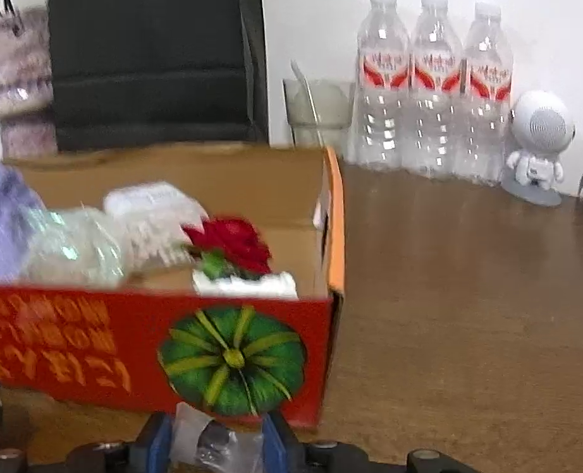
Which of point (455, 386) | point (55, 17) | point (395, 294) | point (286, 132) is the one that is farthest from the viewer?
point (286, 132)

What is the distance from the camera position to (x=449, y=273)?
0.34 m

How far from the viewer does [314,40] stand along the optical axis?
1.875ft

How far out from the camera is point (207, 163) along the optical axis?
0.37 meters

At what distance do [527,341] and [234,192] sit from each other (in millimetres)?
247

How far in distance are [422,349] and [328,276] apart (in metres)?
0.11

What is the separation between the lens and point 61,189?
39.3 centimetres

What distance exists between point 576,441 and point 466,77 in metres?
0.43

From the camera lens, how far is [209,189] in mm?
383

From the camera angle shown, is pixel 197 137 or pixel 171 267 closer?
pixel 171 267

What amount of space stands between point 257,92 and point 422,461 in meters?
0.50

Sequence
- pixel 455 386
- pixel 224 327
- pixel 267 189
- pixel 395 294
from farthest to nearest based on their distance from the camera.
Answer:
pixel 267 189 → pixel 395 294 → pixel 455 386 → pixel 224 327

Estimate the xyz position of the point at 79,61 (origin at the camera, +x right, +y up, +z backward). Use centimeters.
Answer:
(-24.6, 22.4, -50.7)

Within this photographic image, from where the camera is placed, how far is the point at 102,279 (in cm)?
25.6

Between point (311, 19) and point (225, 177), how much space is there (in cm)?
30.8

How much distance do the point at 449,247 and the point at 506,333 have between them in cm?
12.1

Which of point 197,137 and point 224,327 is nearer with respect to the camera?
point 224,327

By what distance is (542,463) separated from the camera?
17.7cm

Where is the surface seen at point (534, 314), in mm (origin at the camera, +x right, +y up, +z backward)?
(169, -47, -291)

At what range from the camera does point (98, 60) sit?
1.657 feet

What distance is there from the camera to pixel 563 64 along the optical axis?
1.689 ft

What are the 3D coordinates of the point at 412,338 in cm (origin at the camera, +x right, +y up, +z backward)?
(7.1, -5.7, -26.3)
